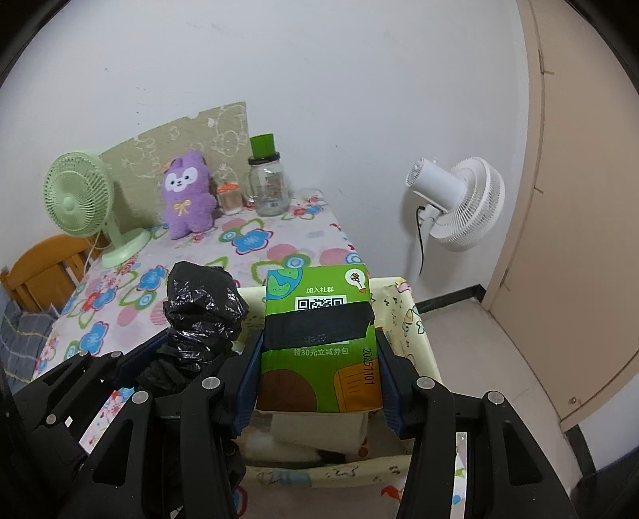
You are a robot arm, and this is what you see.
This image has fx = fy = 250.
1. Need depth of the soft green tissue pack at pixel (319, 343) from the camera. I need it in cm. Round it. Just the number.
10
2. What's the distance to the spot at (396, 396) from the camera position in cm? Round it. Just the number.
7
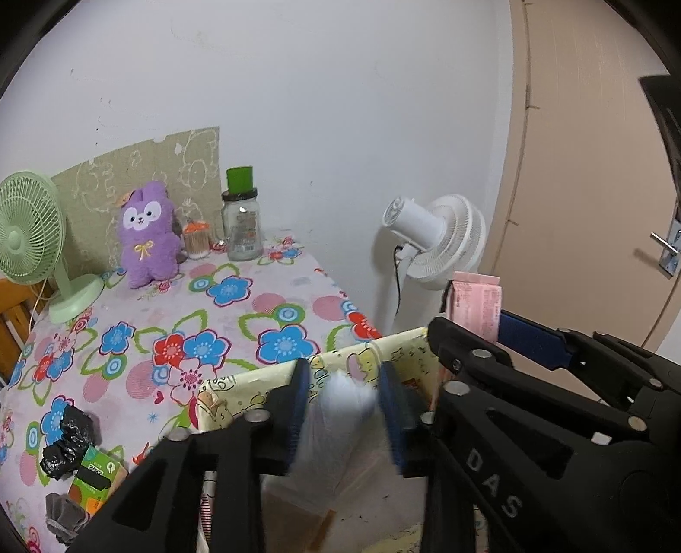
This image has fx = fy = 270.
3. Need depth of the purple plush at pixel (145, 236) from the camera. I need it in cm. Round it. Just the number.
42
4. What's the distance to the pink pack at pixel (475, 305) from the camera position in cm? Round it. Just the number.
13
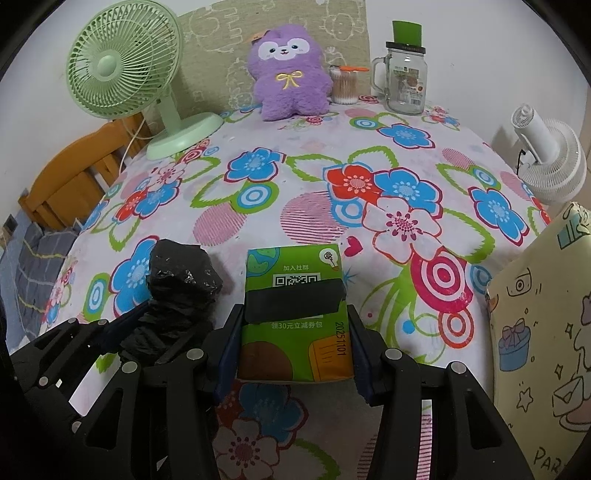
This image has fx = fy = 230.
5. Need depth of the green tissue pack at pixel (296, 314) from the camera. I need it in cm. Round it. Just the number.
10
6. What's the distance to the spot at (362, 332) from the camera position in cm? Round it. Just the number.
9
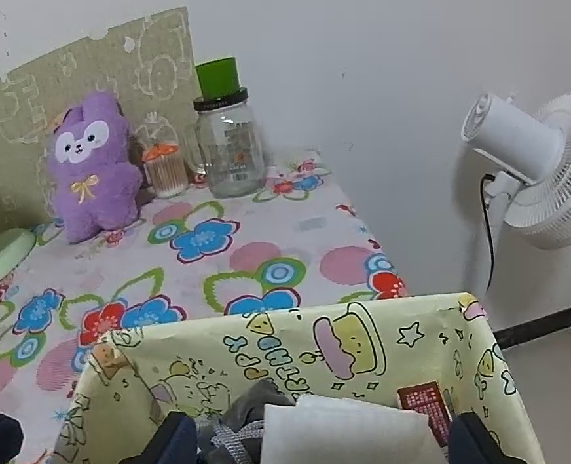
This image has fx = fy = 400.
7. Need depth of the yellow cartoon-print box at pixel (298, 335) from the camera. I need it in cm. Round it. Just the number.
19
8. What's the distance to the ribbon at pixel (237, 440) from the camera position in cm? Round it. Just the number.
17
